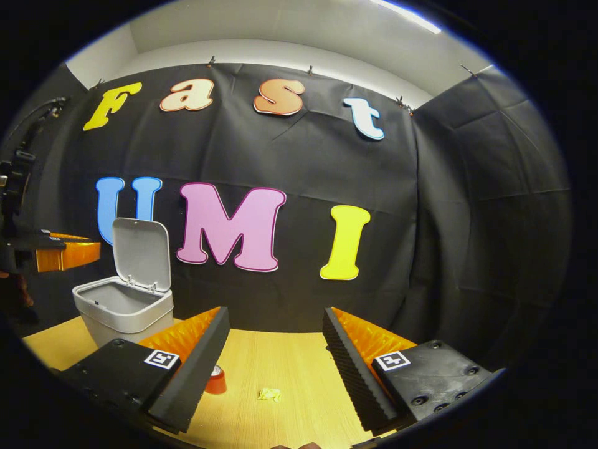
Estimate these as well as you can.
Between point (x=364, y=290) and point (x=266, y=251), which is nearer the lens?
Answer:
Going with point (x=266, y=251).
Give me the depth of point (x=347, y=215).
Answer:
0.680 metres or so.
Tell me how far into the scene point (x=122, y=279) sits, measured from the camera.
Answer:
That's 0.344 metres.
